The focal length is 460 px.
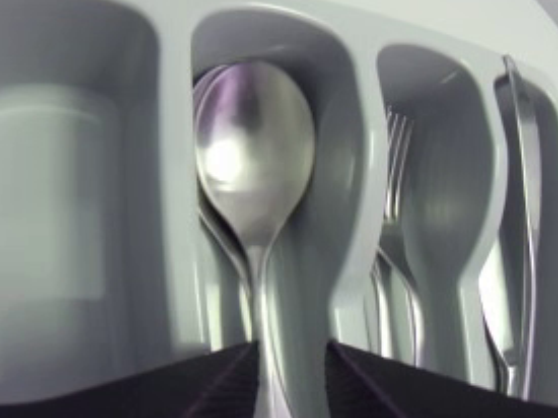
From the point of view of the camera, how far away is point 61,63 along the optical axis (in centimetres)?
13.8

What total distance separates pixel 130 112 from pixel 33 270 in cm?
6.3

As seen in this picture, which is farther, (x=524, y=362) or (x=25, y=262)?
(x=524, y=362)

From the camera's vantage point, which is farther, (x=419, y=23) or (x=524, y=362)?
(x=419, y=23)

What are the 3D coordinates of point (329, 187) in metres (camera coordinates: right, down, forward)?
(0.018, -0.007, 0.160)

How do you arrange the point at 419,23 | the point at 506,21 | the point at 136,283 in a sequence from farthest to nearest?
the point at 506,21, the point at 419,23, the point at 136,283

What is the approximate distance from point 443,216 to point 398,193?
2.3 centimetres

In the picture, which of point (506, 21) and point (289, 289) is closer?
point (289, 289)

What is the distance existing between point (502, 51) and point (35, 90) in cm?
30.1

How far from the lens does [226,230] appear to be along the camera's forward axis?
6.25 inches

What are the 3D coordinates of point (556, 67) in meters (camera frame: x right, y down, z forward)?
(0.239, -0.126, 0.335)

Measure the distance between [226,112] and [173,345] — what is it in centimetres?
8.3

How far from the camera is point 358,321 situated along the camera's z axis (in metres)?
0.16

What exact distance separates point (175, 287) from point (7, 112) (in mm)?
100

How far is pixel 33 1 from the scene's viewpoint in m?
0.11

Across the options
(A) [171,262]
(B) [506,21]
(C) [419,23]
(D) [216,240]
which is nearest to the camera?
(A) [171,262]

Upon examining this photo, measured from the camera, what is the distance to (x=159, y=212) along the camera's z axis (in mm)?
112

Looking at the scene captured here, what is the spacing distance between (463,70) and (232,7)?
0.10m

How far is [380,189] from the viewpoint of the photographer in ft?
0.49

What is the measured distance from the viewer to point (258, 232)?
15.7 cm

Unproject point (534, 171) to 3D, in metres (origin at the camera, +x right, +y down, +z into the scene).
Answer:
(0.120, -0.019, 0.194)

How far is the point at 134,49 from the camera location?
5.01 inches

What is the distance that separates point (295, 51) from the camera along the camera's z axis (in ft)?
0.50
